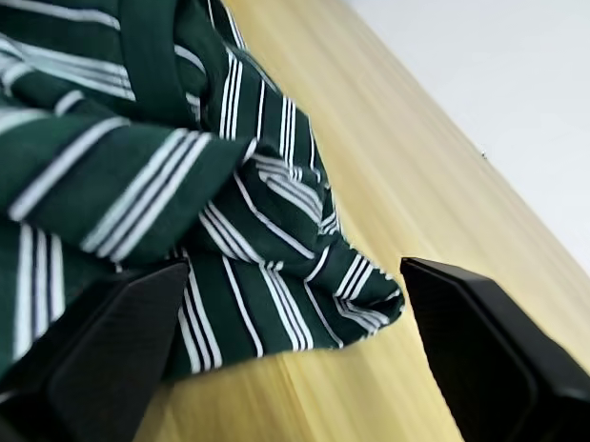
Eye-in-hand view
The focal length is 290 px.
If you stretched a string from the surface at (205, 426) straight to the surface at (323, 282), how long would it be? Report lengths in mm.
77
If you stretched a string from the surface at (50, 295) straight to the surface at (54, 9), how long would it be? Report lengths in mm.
115
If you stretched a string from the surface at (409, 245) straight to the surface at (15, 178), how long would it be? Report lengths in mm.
238
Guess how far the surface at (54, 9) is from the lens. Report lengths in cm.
11.7
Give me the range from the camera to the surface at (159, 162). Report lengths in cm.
9.5
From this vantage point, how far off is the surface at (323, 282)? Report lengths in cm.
14.4
